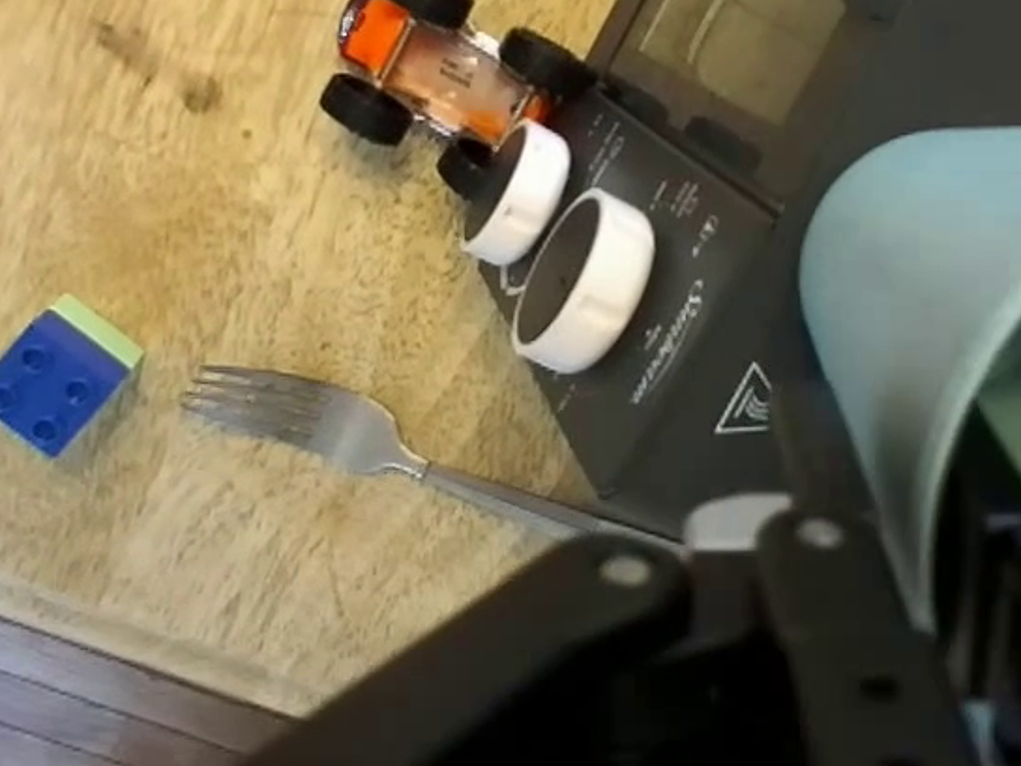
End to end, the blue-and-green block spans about 5 centimetres.
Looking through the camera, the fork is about 47 centimetres away.
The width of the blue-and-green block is 3 centimetres.
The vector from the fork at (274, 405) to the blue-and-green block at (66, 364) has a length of 7 centimetres.
